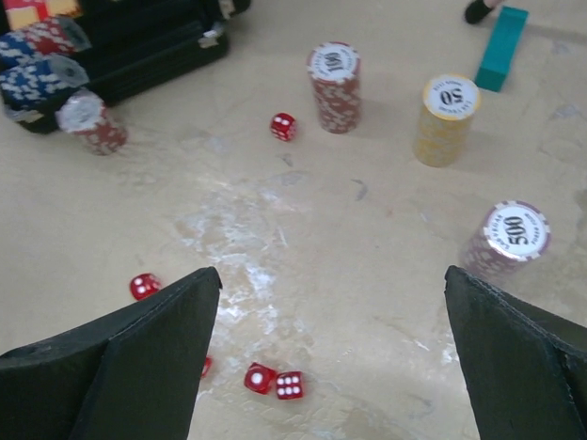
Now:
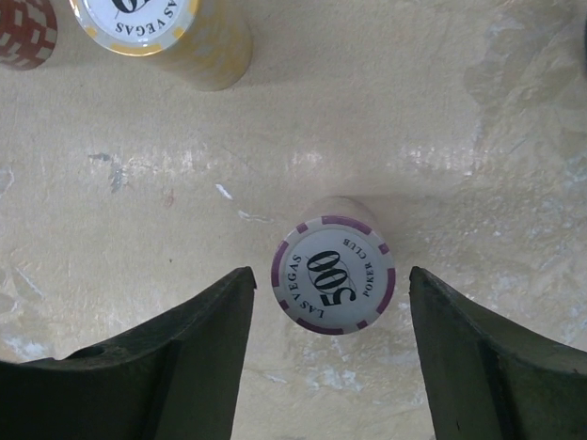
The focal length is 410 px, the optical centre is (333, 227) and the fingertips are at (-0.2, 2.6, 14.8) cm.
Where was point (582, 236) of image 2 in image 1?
out of view
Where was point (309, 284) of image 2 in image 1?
[503, 230]
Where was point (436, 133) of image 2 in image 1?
[555, 217]
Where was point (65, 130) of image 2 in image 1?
[343, 164]
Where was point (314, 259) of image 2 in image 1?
[508, 219]
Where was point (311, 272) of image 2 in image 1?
[506, 225]
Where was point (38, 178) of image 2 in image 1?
[316, 182]
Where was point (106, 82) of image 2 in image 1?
[376, 149]
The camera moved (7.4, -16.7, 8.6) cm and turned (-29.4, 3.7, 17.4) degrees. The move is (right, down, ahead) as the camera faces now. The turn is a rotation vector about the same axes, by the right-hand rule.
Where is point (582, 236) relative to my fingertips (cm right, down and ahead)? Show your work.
Same point in image 1: out of view, so can't triangulate
Depth by eye ≈ 19.2 cm
Right of the camera = (x − centre x) × depth / focal length = (582 − 333) × 19.2 / 410 = 11.7 cm
Down from the camera = (y − centre y) × depth / focal length = (236 − 227) × 19.2 / 410 = 0.4 cm
From the fingertips = (right, down, depth) − fingertips = (11.7, 0.4, 19.2) − (-0.2, 2.6, 14.8) = (11.9, -2.2, 4.4) cm
Between the fingers? no
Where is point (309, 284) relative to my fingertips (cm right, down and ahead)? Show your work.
Same point in image 1: (503, 230)
Lens distortion: small
With the camera's turn undone = (503, 230) rotated by (29.4, -3.7, -17.4) degrees = (456, -53)
Shift in y = -53 − 284 = -337 px
Pixels from centre = -53 − 227 = -280 px
Depth = (focal length × move down − pixels from centre × move ahead) / shift = (410 × (-16.7) − (-280) × 8.6) / (-337) = (-6847 − (-2408)) / (-337) = -4439 / (-337) = 13.2 cm
Right of the camera = (x − centre x) × depth / focal length = (309 − 333) × 13.2 / 410 = -0.8 cm
Down from the camera = (y − centre y) × depth / focal length = (284 − 227) × 13.2 / 410 = 1.8 cm
From the fingertips = (right, down, depth) − fingertips = (-0.8, 1.8, 13.2) − (-0.2, 2.6, 14.8) = (-0.6, -0.8, -1.6) cm
Between the fingers? maybe
